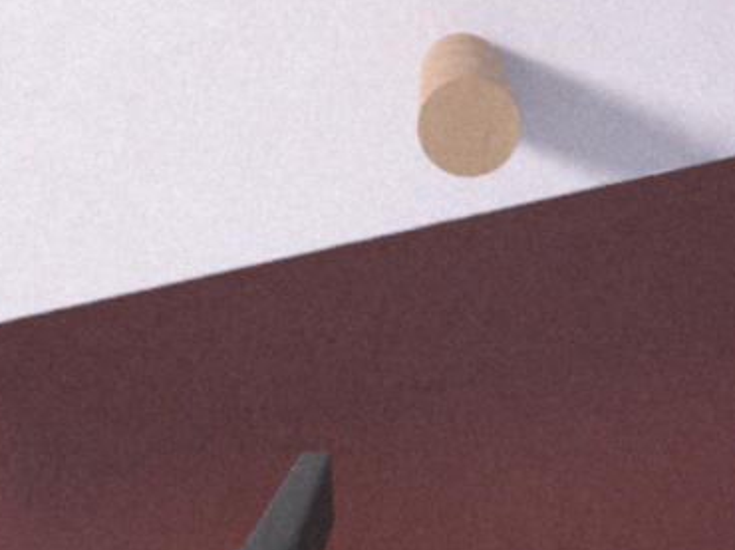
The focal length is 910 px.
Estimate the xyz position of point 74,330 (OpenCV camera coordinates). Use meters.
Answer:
(-0.409, 0.078, 1.365)

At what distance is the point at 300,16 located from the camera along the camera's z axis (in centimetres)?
39.8

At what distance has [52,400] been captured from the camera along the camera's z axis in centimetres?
141.7

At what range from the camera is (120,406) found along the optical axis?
141.5 centimetres

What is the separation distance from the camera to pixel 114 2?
1.319ft

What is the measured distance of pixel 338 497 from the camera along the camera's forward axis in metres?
1.464

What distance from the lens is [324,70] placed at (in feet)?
1.336

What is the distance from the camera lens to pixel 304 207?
17.13 inches

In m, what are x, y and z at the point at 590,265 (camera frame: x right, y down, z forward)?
(0.317, -0.014, 1.269)

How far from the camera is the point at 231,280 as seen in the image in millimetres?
1316
